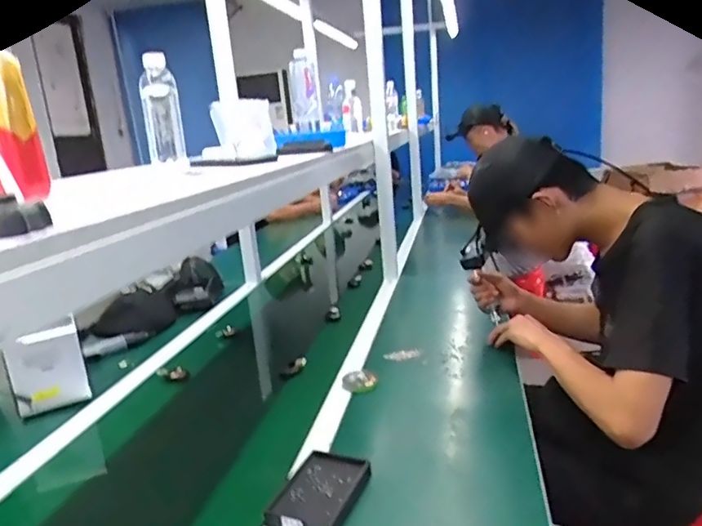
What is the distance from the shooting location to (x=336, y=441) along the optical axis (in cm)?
85.2

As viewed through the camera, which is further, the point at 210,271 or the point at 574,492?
the point at 210,271

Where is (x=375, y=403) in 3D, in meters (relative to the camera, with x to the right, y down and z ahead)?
(0.042, 0.247, 0.972)

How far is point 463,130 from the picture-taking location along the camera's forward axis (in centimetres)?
283.2

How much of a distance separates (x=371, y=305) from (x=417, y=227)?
3.530 feet

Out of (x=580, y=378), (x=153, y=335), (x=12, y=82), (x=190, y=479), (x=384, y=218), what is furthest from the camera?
(x=384, y=218)

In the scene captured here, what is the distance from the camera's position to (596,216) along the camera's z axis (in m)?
0.980

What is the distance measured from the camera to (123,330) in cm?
135.3

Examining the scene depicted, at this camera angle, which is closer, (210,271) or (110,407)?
(110,407)

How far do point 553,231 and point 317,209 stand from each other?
73.13 inches

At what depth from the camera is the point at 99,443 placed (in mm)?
1110

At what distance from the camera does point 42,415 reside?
1.064m

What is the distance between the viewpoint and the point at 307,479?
0.742 meters

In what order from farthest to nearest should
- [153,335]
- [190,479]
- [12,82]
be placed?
[153,335], [190,479], [12,82]

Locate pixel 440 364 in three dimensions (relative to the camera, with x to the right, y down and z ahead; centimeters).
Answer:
(17.4, 19.8, 107.9)

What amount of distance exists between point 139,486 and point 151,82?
2.700 ft

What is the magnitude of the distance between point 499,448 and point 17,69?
755mm

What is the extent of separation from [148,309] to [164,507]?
18.80 inches

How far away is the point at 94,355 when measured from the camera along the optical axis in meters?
1.274

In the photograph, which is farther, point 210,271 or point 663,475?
point 210,271

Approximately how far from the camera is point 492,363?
104.4 centimetres

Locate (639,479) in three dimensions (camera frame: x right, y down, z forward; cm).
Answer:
(53.9, 40.3, 103.4)

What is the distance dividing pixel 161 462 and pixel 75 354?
11.52 inches
